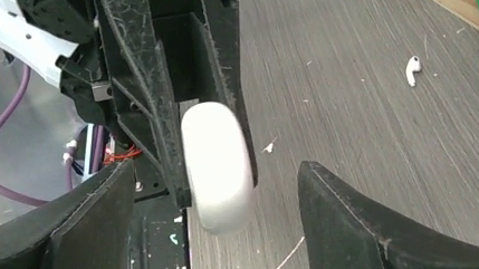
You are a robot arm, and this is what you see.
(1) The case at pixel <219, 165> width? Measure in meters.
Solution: 0.022 meters
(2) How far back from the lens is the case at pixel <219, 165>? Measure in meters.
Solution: 0.142 meters
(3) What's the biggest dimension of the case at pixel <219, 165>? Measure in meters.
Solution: 0.045 meters
